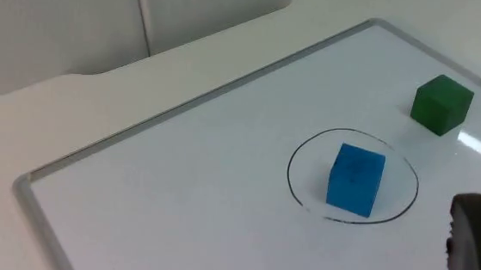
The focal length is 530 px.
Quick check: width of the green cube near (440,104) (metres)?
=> Around 0.073 m.
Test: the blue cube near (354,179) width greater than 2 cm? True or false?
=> True.
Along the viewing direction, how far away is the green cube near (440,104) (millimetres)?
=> Around 632 mm.
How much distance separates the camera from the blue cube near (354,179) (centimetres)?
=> Around 53.7 cm.
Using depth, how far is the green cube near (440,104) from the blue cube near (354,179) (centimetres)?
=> Around 16.7 cm.
